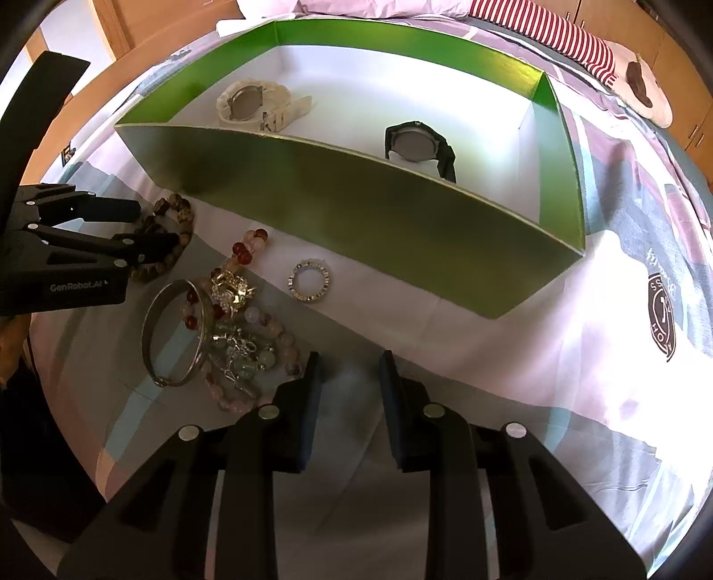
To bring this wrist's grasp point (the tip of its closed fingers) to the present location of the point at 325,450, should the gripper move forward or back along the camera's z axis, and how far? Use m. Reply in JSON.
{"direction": "back", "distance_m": 0.019}

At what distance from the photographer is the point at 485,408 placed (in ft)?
0.374

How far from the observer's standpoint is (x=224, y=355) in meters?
0.126

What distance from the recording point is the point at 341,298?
0.454 feet

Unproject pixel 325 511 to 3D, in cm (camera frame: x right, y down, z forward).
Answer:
(-1.3, 10.5, 9.8)

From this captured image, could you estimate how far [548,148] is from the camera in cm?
11.3

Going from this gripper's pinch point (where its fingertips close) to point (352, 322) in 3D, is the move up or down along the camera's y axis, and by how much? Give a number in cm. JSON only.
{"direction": "up", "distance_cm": 2.1}

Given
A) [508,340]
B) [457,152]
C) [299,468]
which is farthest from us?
[457,152]

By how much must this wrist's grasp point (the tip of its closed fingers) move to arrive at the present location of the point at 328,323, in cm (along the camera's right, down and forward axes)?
(-1.3, -2.0, 0.5)

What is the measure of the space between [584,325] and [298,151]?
18.0 centimetres

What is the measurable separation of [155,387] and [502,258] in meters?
0.182

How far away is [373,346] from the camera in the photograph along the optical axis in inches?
5.08

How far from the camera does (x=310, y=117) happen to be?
0.647ft

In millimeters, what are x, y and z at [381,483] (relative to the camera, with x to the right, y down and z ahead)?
(13, 89, 104)

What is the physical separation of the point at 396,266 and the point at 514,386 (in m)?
0.087

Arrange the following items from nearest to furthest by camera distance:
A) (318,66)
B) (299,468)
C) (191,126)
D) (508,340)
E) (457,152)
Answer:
(299,468), (191,126), (508,340), (457,152), (318,66)

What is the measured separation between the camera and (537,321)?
0.417 feet

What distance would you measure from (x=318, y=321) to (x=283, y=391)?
4.9 centimetres

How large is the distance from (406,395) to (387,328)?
1.87 inches

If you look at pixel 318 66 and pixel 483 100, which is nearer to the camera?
pixel 483 100

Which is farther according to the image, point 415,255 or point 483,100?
point 483,100

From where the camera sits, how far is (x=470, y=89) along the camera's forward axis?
183 millimetres

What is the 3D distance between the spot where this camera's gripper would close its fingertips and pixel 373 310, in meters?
0.029

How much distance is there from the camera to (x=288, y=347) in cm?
12.9

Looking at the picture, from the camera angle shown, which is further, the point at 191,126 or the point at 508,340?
the point at 508,340

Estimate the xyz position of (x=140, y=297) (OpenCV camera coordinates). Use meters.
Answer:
(-0.139, 0.005, 0.141)

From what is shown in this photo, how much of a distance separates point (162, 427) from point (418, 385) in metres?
0.138
